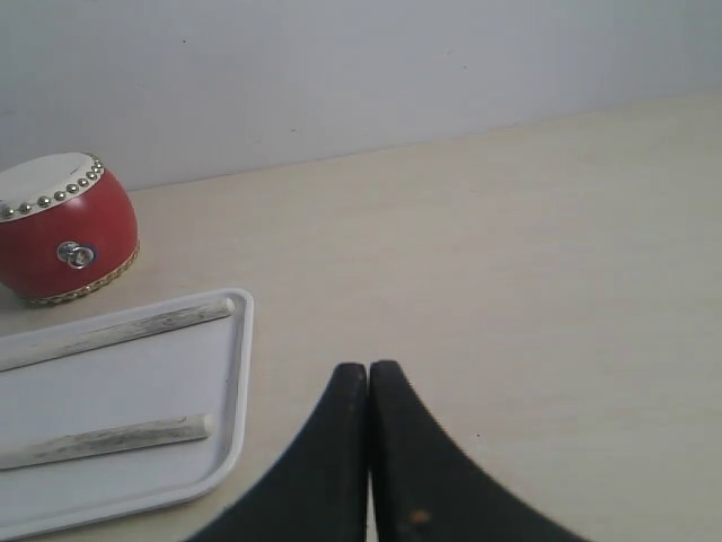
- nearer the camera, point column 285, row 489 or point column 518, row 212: point column 285, row 489
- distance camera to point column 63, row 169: 50.3 cm
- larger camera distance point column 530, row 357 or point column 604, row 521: point column 530, row 357
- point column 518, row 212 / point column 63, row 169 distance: 40.9 cm
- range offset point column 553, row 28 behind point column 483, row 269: 14.2 cm
